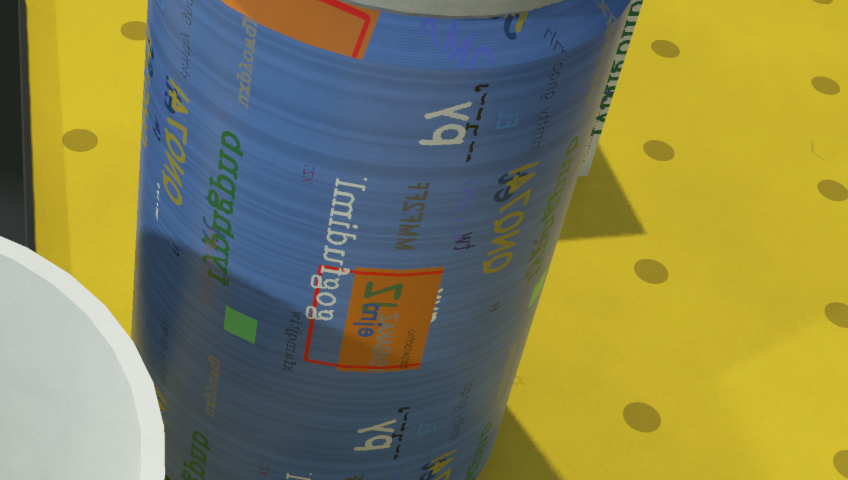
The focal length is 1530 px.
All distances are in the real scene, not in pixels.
The spot at (147, 443) and the spot at (178, 375) sit about 3 inches from each other.
From where the picture was taken, the spot at (429, 229) is about 9 inches away.
Measured from the camera, the spot at (401, 346) is 10 inches away.
